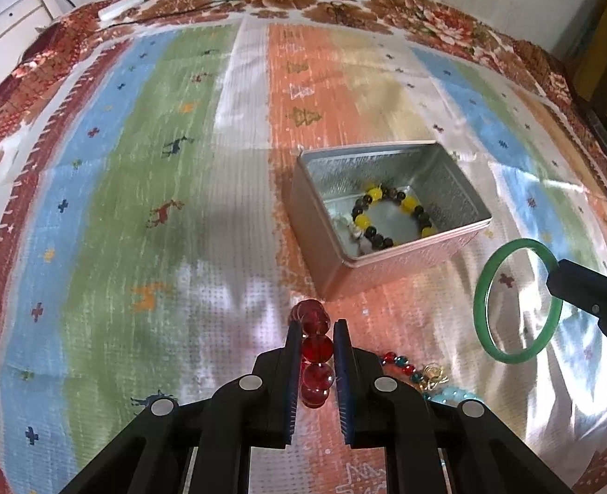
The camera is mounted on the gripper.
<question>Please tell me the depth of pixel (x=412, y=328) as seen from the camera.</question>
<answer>21.6 cm</answer>
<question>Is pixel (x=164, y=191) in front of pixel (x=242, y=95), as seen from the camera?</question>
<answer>Yes</answer>
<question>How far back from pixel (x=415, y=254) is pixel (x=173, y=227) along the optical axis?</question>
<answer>4.1 cm</answer>
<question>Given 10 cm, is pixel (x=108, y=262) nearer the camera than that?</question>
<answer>No</answer>
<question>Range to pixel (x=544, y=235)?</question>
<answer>29.8 cm</answer>
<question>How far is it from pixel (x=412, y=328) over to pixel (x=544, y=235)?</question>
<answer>27.8 cm</answer>
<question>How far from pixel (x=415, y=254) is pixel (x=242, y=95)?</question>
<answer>29.5 cm</answer>
